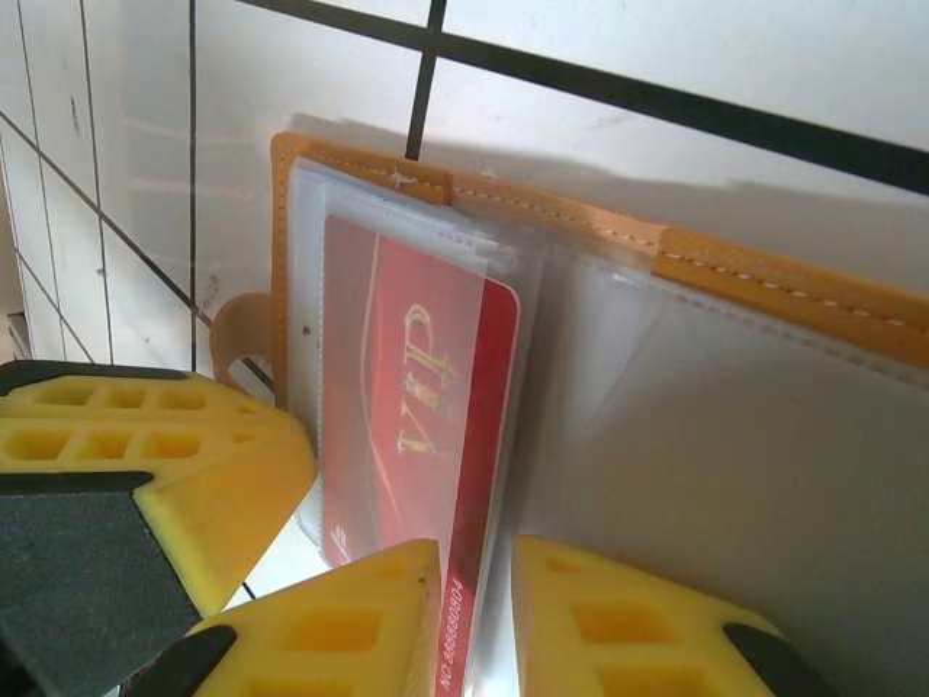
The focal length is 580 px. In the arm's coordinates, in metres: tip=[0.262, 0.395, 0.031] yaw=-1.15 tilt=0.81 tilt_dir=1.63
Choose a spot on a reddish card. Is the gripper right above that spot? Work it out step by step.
Reddish card: pixel (417, 327)
Spot straight below the gripper: (487, 559)
Error right in the image: about -0.013 m
Error up in the image: about 0.037 m
Image right, in the arm's axes = (cos(yaw), sin(yaw)) = (cos(-1.15), sin(-1.15)) = (0.408, -0.913)
Image up, in the arm's axes = (-sin(yaw), cos(yaw)) = (0.913, 0.408)
Move = error right * image right + error up * image up = -0.013 * (0.408, -0.913) + 0.037 * (0.913, 0.408) = (0.028, 0.027) m
New position = tip + move = (0.262, 0.395) + (0.028, 0.027) = (0.290, 0.422) m
Distance to move = sqrt(0.028^2 + 0.027^2) = 0.039 m
Lined up (within 0.02 m)? 0.039 >= 0.02, so no
